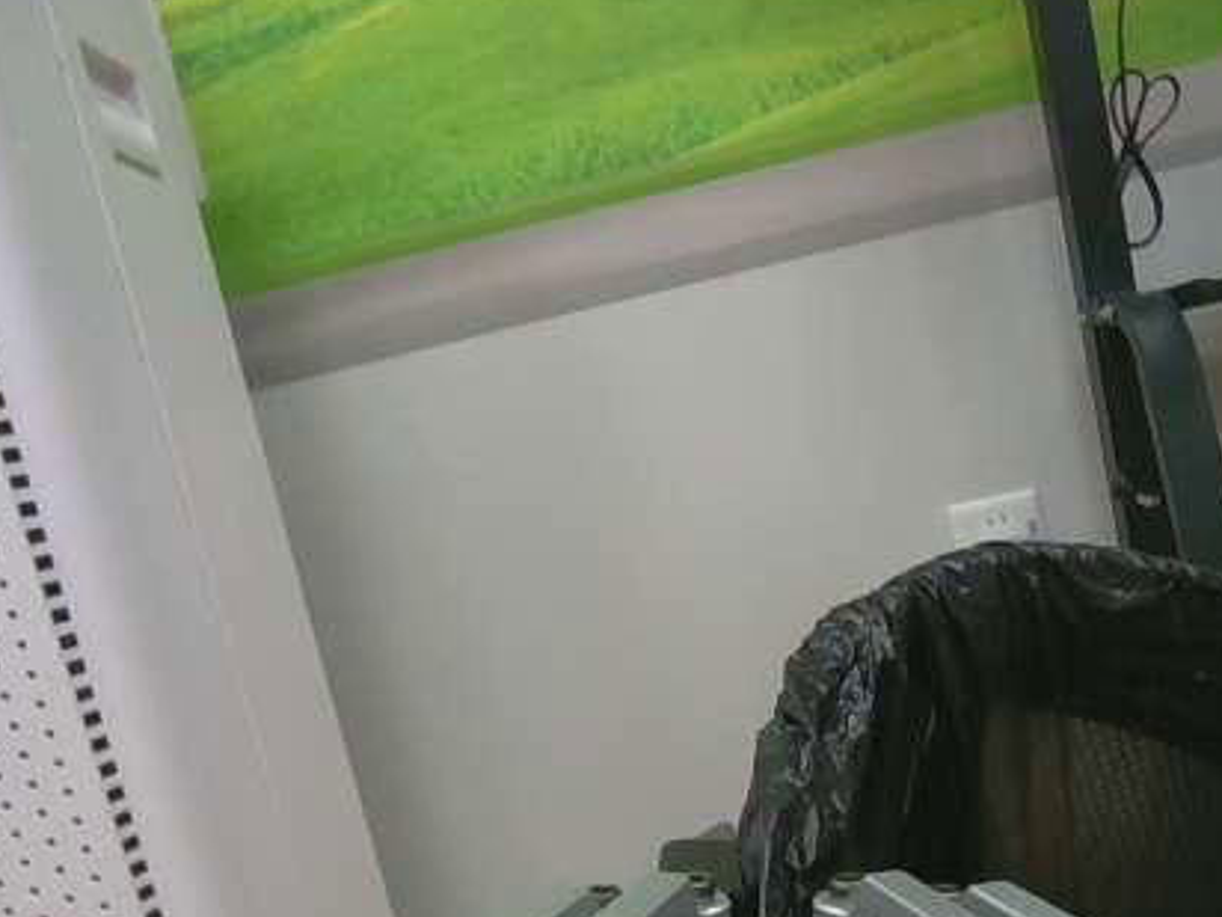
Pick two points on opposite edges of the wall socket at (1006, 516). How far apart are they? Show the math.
Physical size ≈ 8.5 cm
Edge pixels: (950, 523), (1038, 513)
Size in the image = √((1038 − 950)² + (523 − 513)²) = 89 px
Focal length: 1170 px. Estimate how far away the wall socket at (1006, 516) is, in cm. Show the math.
Depth = focal length × physical size / size in the image = 1170 × 8.5 / 89 = 111.7 cm
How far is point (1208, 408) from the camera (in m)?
0.838
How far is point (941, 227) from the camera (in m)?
1.066
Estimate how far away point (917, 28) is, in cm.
103.7
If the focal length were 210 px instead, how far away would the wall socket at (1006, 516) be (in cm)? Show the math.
Depth = focal length × physical size / size in the image = 210 × 8.5 / 89 = 20.1 cm
